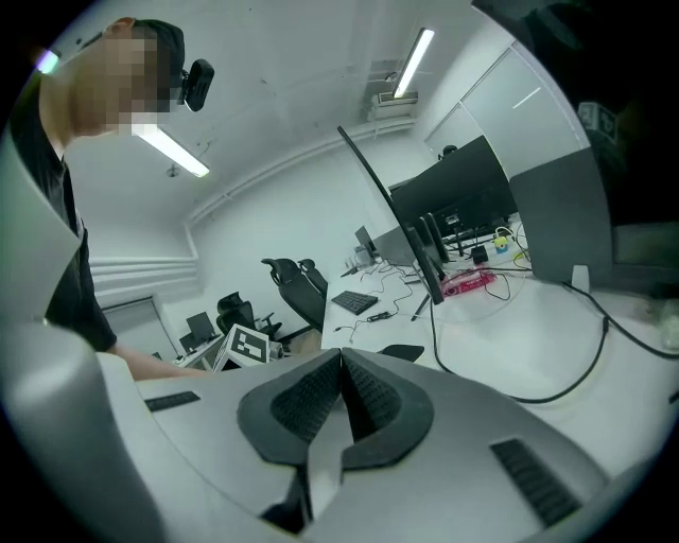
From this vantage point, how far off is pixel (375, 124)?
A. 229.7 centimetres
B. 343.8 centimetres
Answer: A. 229.7 centimetres
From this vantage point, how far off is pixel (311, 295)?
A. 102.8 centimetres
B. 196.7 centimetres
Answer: A. 102.8 centimetres
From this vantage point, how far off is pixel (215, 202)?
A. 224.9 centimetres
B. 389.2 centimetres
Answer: A. 224.9 centimetres
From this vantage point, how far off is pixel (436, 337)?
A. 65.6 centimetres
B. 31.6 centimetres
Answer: B. 31.6 centimetres
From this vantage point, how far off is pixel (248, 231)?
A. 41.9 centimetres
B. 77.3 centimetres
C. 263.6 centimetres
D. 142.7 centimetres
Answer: C. 263.6 centimetres
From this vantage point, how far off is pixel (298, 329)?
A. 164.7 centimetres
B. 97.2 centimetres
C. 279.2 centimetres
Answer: C. 279.2 centimetres
